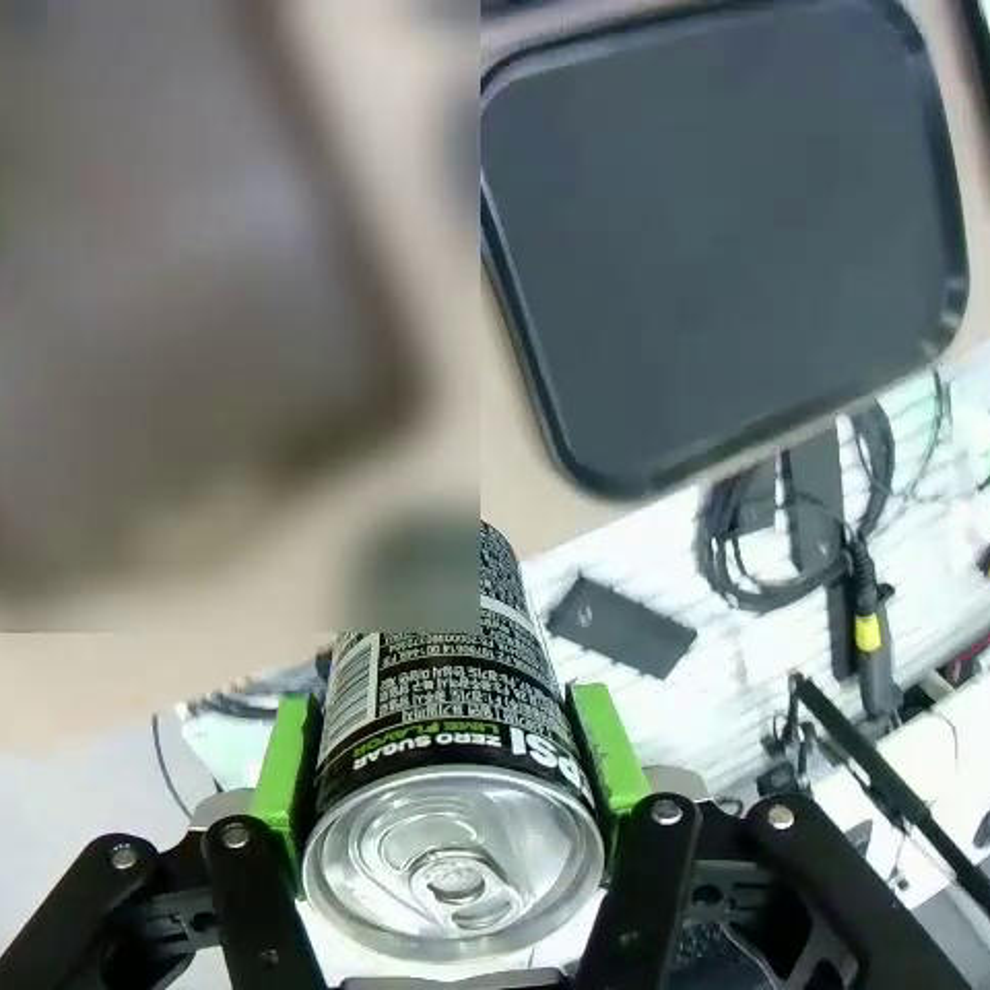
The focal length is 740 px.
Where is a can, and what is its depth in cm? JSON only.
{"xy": [454, 850], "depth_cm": 11.0}
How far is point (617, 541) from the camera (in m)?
0.634
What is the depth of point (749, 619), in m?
0.712
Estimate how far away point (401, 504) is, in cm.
41.6
